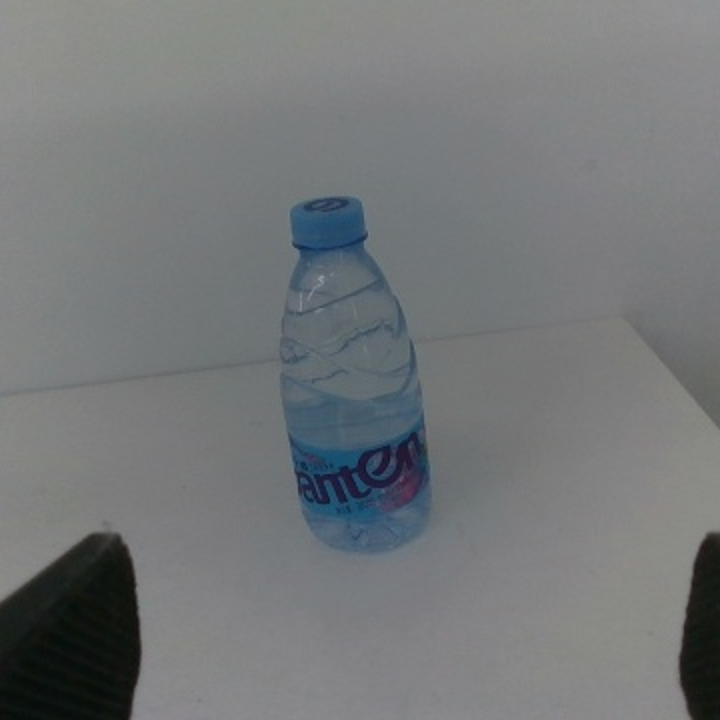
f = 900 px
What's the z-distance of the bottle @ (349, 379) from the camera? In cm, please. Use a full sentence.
The bottle @ (349, 379) is at a depth of 39.4 cm.
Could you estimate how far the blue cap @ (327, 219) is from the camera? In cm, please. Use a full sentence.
The range from the camera to the blue cap @ (327, 219) is 37.4 cm.
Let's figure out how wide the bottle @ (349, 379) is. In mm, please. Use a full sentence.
The bottle @ (349, 379) measures 61 mm across.
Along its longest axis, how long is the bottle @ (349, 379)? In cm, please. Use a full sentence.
The length of the bottle @ (349, 379) is about 16.7 cm.
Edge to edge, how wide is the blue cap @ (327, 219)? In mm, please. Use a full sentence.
The real-world width of the blue cap @ (327, 219) is close to 30 mm.
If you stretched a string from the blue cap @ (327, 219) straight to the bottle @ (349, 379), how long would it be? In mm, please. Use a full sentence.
The real-world distance between the blue cap @ (327, 219) and the bottle @ (349, 379) is approximately 70 mm.
